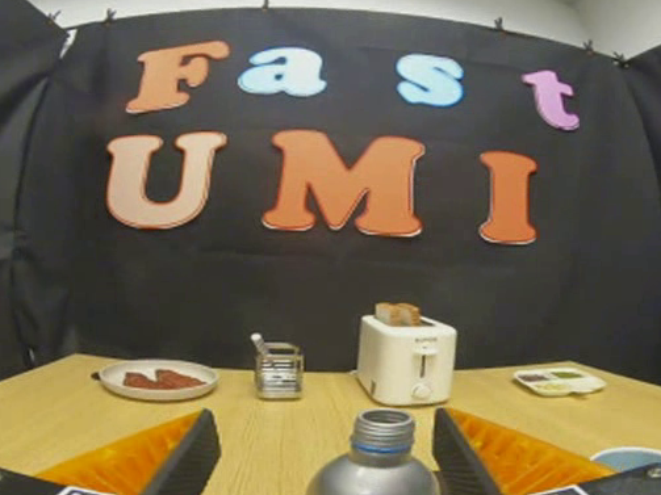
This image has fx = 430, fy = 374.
Range to the surface at <97, 187>? Report lengths in m.
0.824 meters
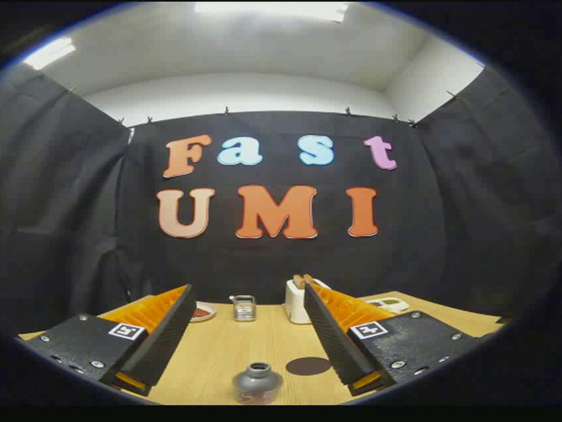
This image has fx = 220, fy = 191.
Range to the surface at <228, 132>? Report lengths in m.
0.873 meters
